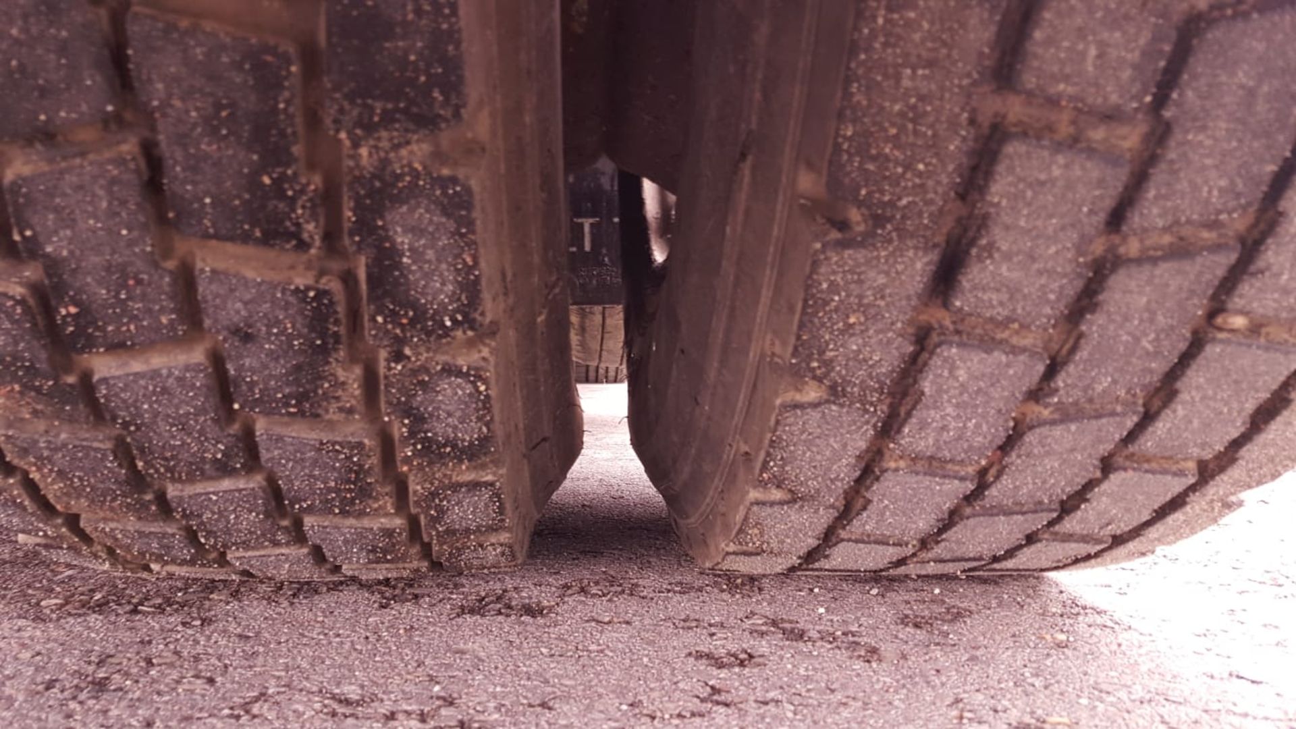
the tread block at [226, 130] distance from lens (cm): 21
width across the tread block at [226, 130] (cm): 3
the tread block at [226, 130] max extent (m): 0.05
